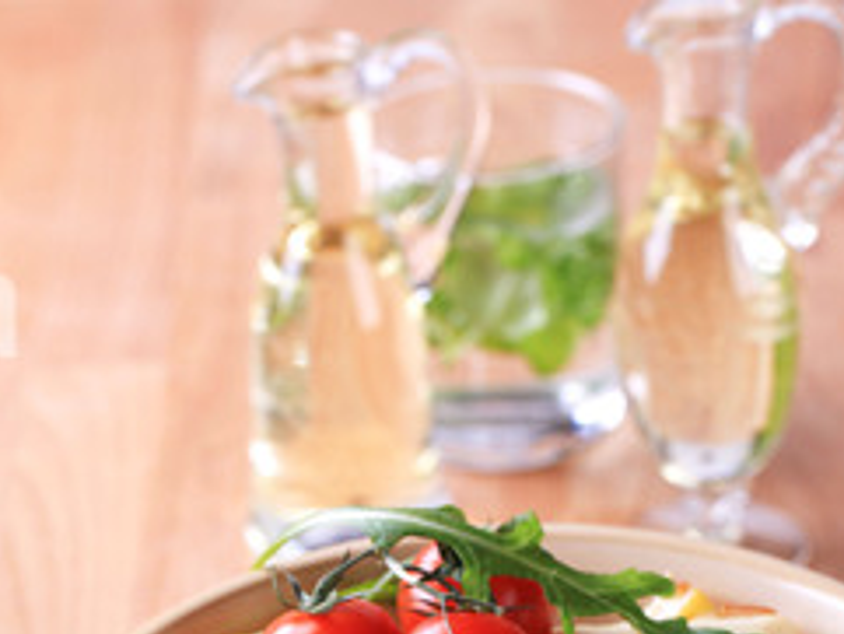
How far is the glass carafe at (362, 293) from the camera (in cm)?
109.9
